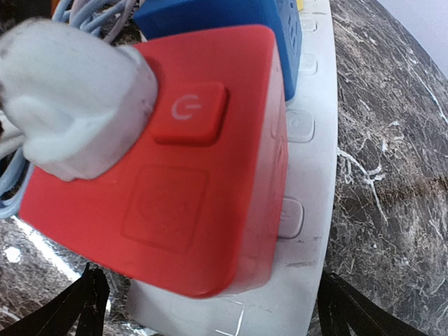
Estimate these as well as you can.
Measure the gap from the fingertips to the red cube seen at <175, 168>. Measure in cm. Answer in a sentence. The red cube seen at <175, 168> sits 7.7 centimetres from the gripper's fingertips.
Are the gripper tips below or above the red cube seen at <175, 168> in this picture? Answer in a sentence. In the picture, the gripper tips are below the red cube seen at <175, 168>.
